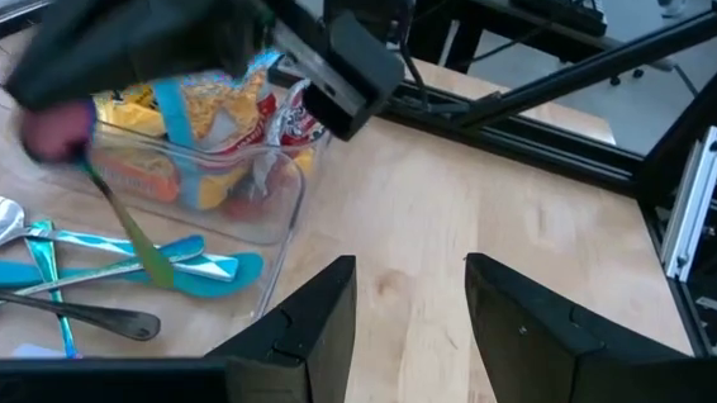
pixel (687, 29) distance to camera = 346 mm.
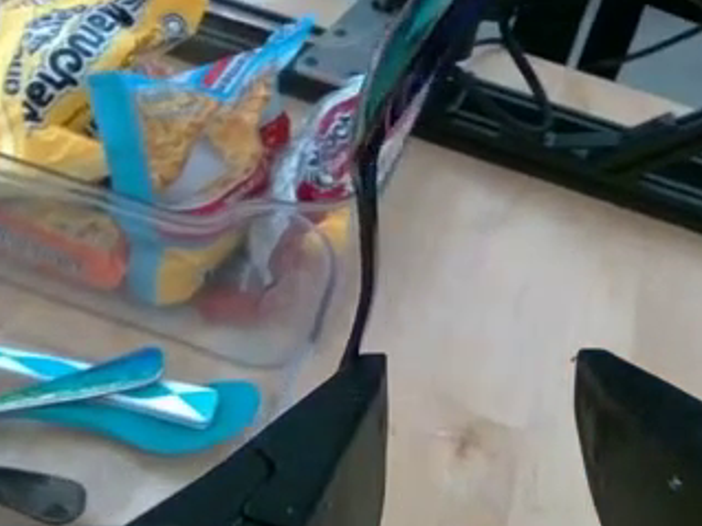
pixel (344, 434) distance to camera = 77 mm.
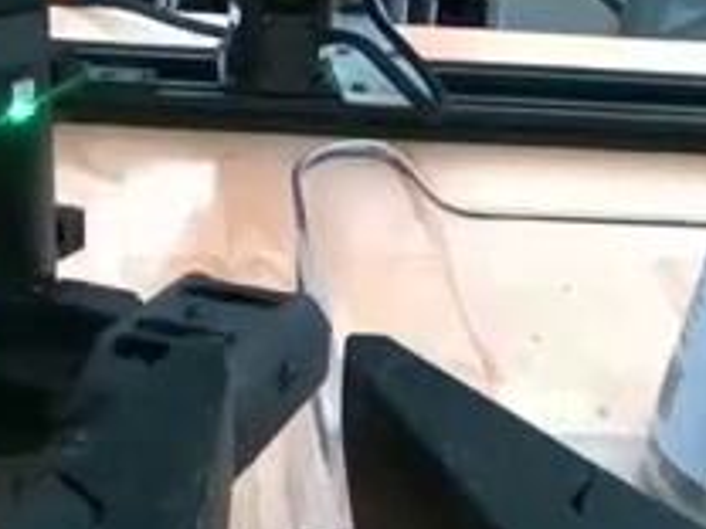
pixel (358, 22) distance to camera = 648 mm.
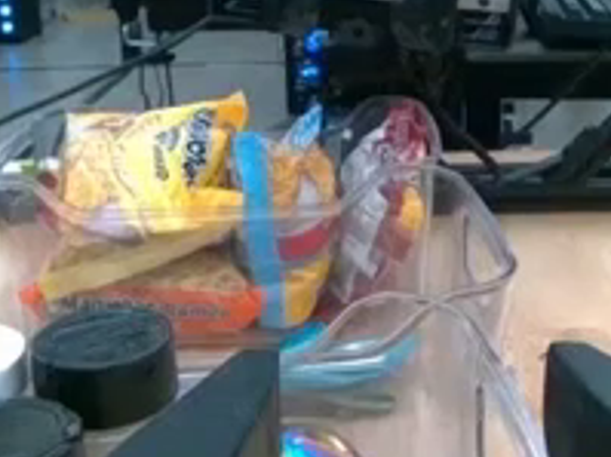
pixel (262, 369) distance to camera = 99 mm.
